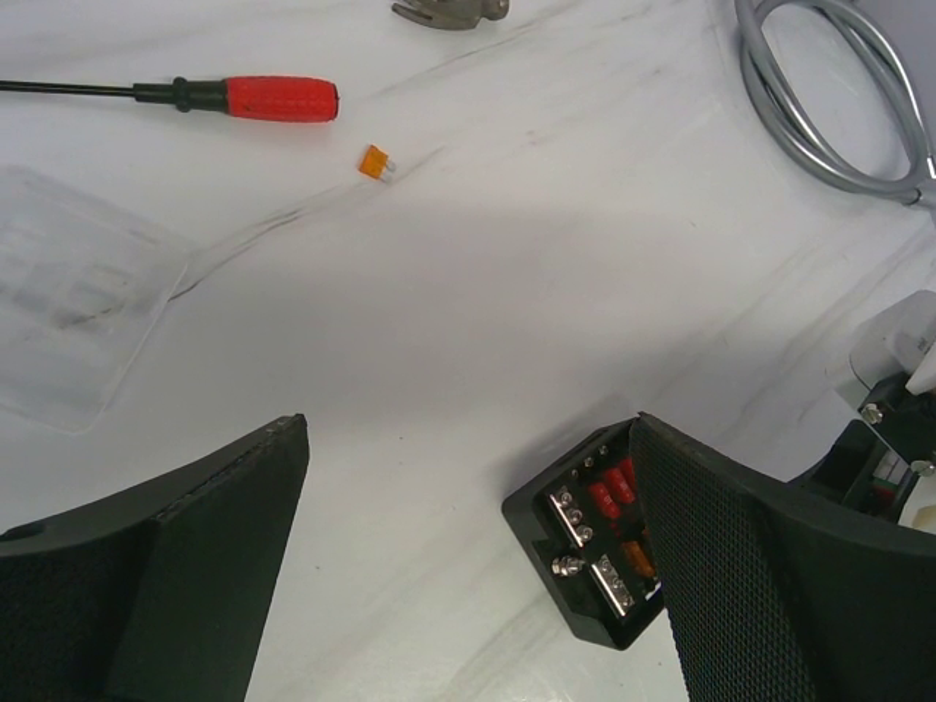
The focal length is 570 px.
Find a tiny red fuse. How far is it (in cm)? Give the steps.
Location: (603, 497)
Endpoints: (594, 484), (616, 518)
Apparent size = sqrt((616 - 594)^2 + (518 - 484)^2) = 40 px
Physical size ≈ 2.0 cm
Depth = focal length * physical size / apparent size = 570 * 2.0 / 40 = 28.5 cm
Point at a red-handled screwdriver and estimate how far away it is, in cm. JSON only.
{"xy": [274, 98], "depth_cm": 29.2}
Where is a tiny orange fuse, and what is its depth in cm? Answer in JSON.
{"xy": [375, 167], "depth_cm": 32.4}
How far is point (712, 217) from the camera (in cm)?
43.8
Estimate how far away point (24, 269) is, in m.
0.24
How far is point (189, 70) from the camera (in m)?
0.30
